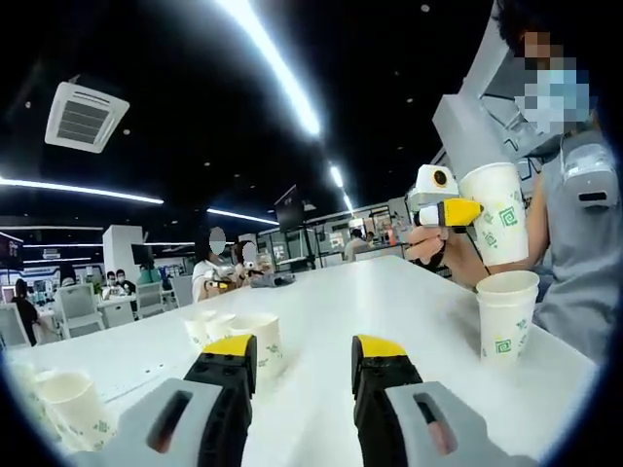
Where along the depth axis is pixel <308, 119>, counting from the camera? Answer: Pixel <308, 119> sits about 2.384 m away.
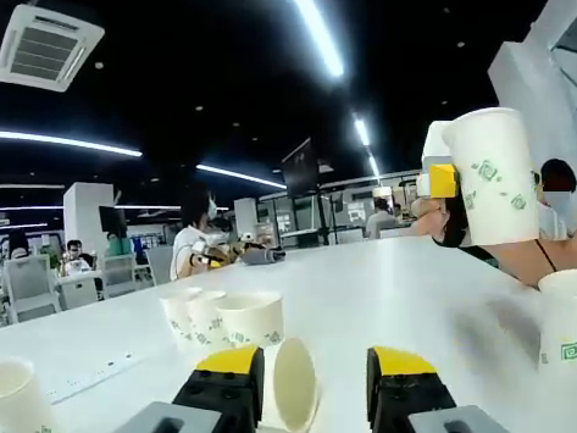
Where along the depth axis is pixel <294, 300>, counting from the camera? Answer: Pixel <294, 300> sits about 0.515 m away.
